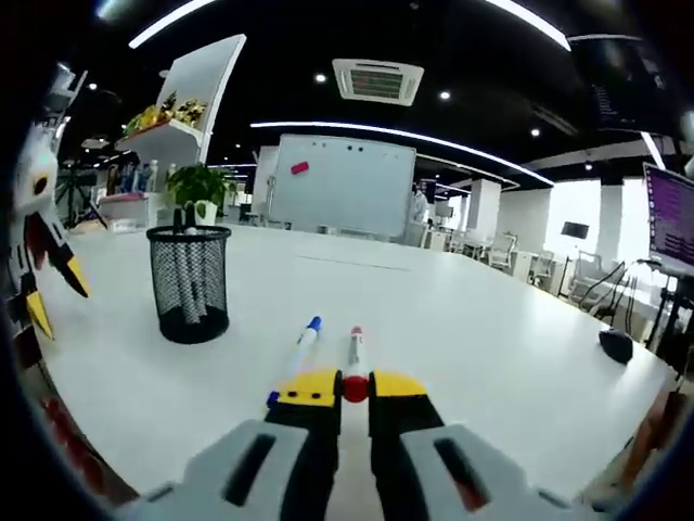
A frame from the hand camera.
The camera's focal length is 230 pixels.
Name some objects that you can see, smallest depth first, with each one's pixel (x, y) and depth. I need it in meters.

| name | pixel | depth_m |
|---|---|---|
| black mesh pen holder | [188, 265] | 0.143 |
| blue whiteboard marker | [309, 334] | 0.192 |
| green potted plant | [201, 186] | 0.737 |
| whiteboard | [338, 182] | 1.358 |
| office chair | [499, 254] | 3.307 |
| office chair | [540, 271] | 3.425 |
| computer monitor | [442, 210] | 5.894 |

